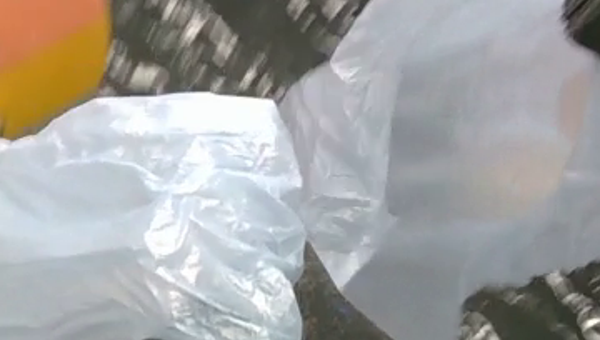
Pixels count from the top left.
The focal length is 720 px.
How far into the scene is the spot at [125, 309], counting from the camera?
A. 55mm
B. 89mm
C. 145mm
B.
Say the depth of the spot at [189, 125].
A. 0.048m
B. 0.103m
B.
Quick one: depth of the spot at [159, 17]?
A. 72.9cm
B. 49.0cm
A.
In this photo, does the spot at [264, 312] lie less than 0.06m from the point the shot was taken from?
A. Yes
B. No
B.
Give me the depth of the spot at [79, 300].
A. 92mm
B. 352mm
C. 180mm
A.
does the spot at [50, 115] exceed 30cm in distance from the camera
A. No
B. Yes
B.
